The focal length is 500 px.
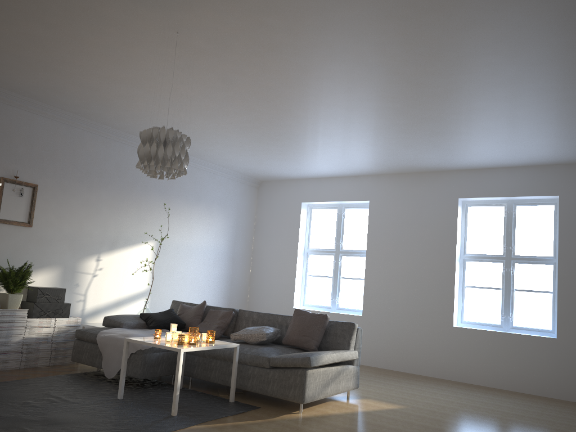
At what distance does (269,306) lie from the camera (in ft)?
26.9

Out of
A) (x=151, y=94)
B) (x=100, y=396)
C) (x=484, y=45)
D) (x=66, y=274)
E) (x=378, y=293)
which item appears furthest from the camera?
(x=378, y=293)

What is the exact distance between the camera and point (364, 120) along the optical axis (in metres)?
5.11

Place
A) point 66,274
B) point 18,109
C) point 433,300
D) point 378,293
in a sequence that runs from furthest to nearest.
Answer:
point 378,293 > point 433,300 > point 66,274 > point 18,109

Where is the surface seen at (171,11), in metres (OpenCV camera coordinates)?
(-0.77, -1.40, 3.29)

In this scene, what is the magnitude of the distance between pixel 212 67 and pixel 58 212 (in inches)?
108

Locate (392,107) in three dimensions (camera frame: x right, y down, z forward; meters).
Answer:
(0.99, -1.09, 4.68)

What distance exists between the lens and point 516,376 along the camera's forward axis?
6.05 meters

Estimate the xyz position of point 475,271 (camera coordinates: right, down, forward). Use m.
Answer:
(2.53, 0.64, 6.74)

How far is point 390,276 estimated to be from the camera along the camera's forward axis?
712 centimetres

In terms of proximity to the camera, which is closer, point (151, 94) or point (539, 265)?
point (151, 94)

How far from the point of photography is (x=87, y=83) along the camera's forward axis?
15.4ft

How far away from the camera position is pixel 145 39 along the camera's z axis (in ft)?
12.2

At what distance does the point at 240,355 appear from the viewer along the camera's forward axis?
4531 millimetres

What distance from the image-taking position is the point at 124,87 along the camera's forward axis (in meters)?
4.73

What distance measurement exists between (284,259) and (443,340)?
9.21 feet

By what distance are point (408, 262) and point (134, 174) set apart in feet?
12.8

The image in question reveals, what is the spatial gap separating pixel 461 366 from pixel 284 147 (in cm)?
362

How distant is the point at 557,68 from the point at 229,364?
3616 millimetres

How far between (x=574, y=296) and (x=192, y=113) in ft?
15.9

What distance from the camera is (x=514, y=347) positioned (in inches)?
241

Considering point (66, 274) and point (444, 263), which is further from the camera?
point (444, 263)
